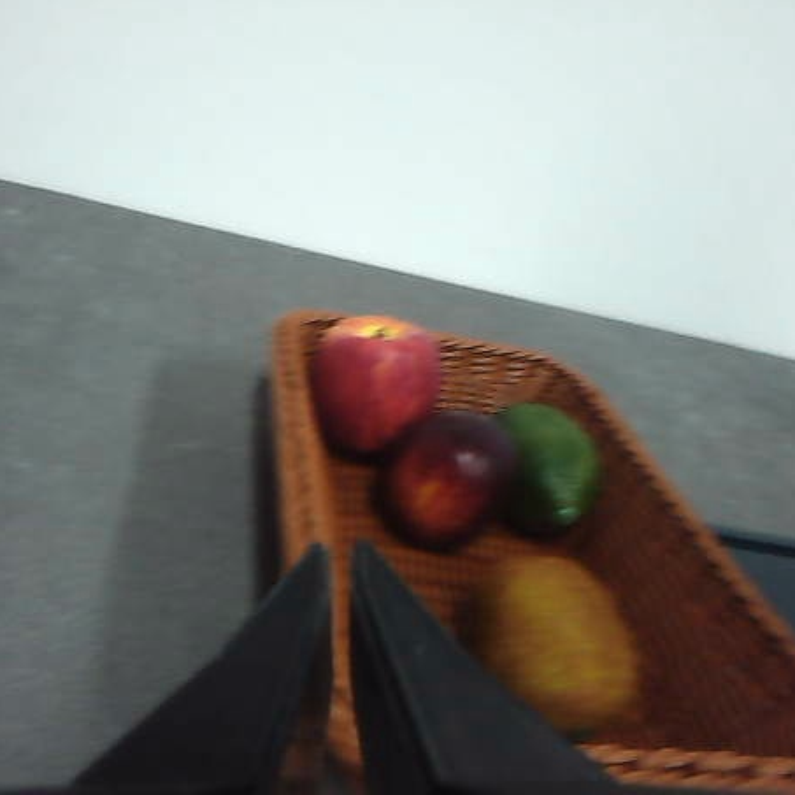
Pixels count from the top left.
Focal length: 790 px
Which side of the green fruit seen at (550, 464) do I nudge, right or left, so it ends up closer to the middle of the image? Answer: right
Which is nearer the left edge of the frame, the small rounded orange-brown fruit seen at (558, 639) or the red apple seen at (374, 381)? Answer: the red apple
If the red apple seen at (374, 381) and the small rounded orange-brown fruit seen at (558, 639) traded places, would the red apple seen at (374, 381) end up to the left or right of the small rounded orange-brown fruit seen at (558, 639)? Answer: right
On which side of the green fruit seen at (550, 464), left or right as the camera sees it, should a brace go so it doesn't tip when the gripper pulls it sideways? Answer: left
